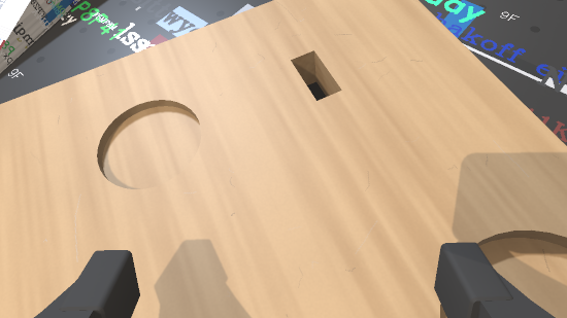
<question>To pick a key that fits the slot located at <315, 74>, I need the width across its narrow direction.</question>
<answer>about 0.4 inches</answer>
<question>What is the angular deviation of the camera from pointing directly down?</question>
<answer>about 31 degrees</answer>
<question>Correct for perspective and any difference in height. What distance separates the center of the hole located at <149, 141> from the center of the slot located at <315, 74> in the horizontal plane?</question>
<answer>about 2.5 inches</answer>
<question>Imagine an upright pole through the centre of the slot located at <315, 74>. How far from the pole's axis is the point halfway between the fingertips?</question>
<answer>about 2.9 inches</answer>
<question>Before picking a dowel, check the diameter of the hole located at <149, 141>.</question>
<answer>about 1.4 inches</answer>
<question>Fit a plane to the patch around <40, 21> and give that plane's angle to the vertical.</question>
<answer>about 0 degrees</answer>
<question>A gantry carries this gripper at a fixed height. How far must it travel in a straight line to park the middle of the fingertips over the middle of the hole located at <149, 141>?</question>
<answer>about 2.7 inches</answer>
